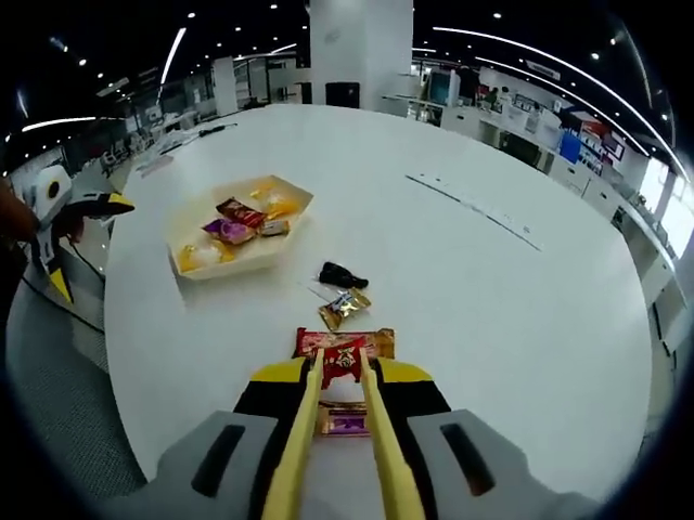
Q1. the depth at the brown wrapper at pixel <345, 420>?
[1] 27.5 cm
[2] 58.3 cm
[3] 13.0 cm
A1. [3] 13.0 cm

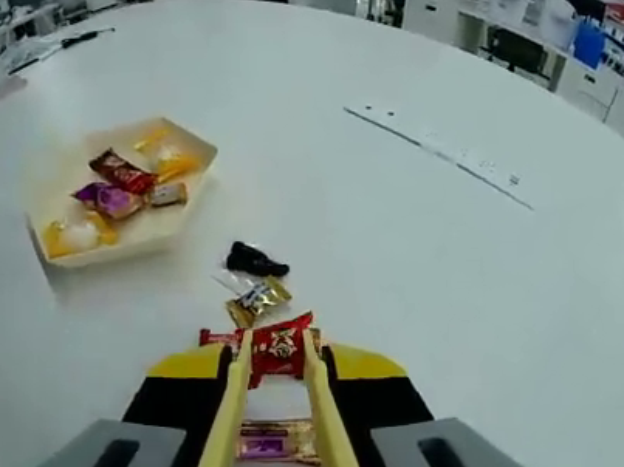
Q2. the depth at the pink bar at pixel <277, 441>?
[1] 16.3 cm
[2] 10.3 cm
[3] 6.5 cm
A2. [1] 16.3 cm

